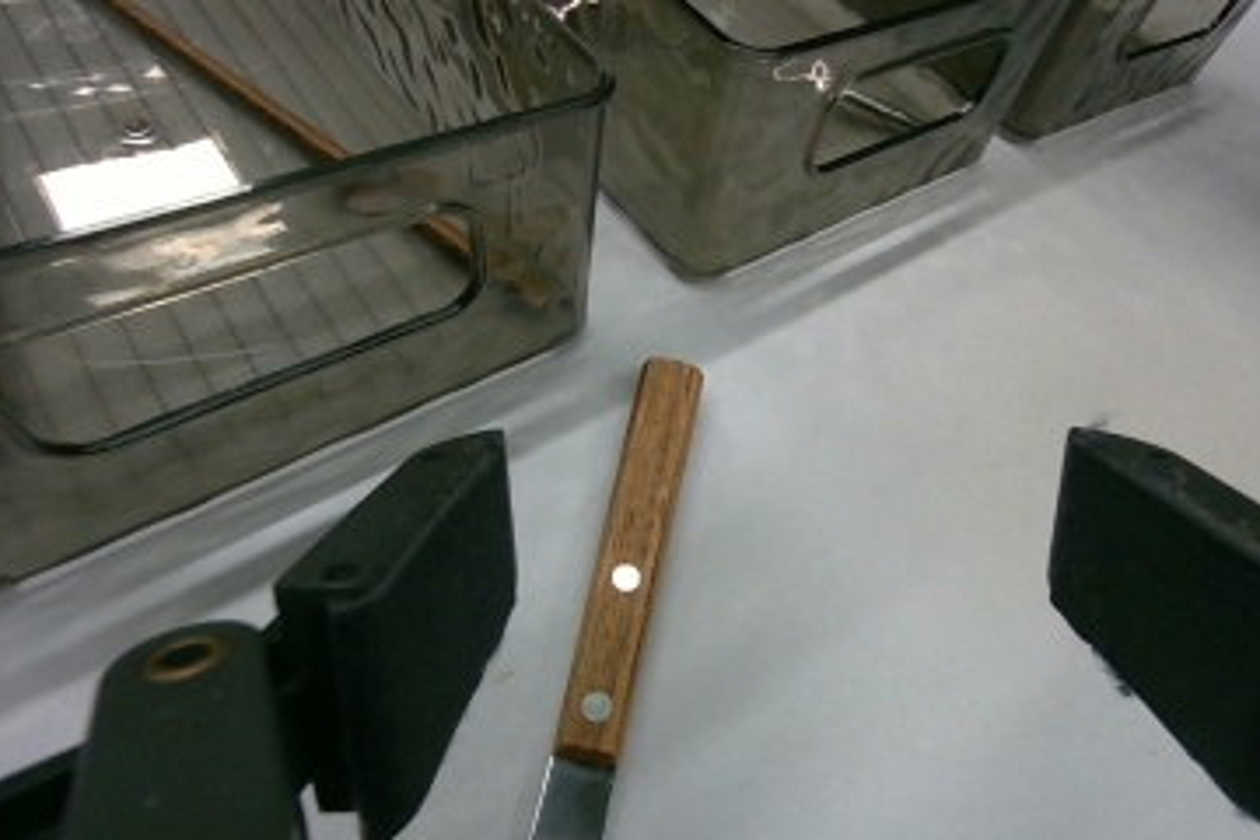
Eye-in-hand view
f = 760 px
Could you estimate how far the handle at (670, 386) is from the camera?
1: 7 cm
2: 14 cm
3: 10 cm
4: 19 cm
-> 4
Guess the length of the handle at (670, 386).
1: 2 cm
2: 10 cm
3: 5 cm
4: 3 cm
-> 2
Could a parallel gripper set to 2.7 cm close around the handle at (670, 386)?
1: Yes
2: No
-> 1
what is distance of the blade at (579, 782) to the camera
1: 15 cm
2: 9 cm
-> 1
